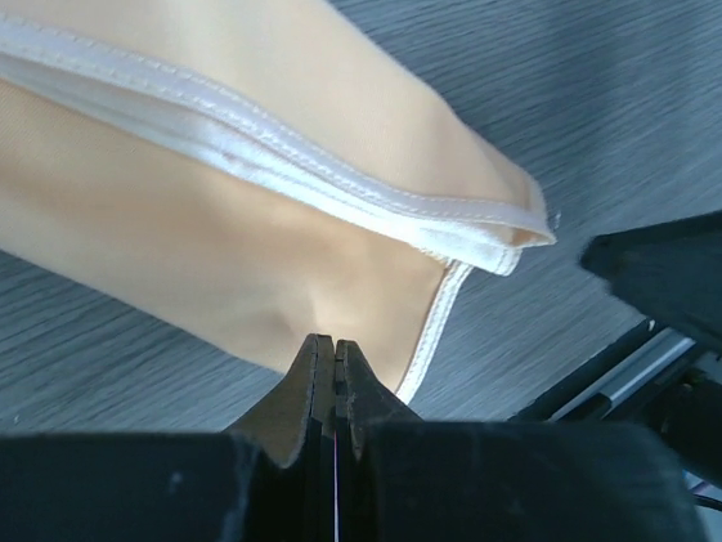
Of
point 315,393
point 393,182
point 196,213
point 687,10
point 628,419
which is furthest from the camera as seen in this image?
point 628,419

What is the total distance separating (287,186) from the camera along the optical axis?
135 millimetres

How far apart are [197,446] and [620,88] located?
0.868 feet

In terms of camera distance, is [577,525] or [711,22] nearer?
[577,525]

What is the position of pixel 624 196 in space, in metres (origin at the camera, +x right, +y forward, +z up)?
(0.137, 0.267, 0.039)

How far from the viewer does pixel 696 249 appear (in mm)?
129

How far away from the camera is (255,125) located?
0.121 meters

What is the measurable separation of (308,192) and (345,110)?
0.086 feet

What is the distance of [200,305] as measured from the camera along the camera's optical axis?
14.3 cm

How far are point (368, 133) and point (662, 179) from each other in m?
0.211

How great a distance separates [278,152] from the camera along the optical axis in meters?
0.127

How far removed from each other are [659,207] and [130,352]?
282 mm

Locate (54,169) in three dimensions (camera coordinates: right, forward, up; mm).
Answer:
(-68, 109, 22)

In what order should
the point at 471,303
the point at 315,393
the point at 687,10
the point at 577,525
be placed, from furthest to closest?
the point at 687,10, the point at 471,303, the point at 315,393, the point at 577,525

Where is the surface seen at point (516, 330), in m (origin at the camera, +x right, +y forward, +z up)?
(0.076, 0.249, -0.029)

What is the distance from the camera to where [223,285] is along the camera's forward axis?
0.464 feet

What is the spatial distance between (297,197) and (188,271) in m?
0.036

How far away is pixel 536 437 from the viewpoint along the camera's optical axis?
0.113 ft

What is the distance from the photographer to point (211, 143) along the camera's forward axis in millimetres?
119

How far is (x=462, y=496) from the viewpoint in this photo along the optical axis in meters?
0.031

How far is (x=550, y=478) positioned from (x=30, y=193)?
0.393 ft

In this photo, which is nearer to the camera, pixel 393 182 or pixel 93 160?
pixel 93 160

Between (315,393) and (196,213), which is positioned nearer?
(315,393)
